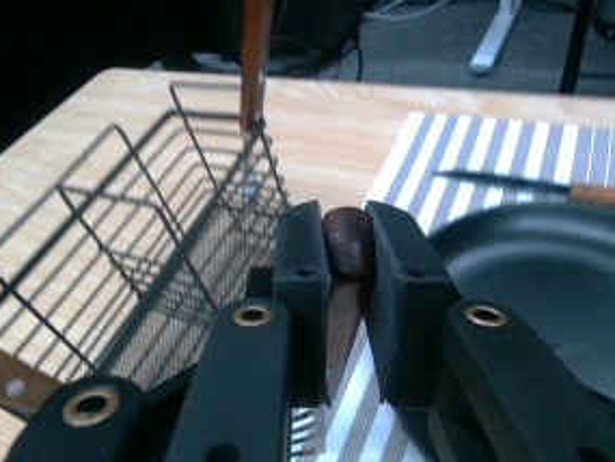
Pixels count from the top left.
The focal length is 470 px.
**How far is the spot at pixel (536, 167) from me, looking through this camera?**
39 cm

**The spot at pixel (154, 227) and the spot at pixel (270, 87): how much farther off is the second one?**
13 cm

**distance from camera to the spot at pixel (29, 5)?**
117 cm

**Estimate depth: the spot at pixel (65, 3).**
126 cm

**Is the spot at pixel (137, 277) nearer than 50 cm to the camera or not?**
yes

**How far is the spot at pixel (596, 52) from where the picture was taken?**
143 cm

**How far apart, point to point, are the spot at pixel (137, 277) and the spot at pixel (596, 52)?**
157 cm

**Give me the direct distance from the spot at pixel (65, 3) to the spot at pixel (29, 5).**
12 cm

